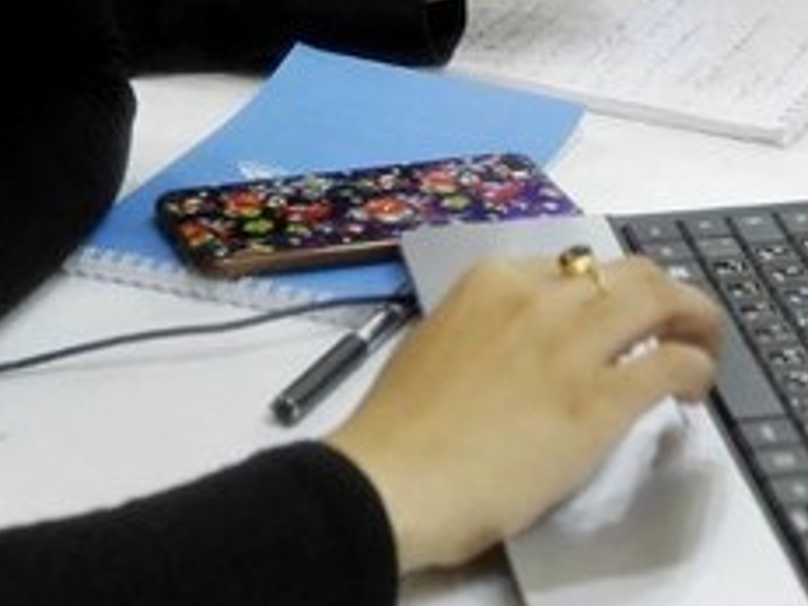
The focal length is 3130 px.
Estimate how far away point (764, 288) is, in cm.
108.5
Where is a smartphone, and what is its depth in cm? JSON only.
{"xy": [348, 211], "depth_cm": 113.6}
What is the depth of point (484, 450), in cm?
97.1
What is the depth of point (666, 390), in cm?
99.8
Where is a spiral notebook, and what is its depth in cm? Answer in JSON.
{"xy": [323, 141], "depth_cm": 121.2}
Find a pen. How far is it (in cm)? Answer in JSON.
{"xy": [337, 362], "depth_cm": 106.0}
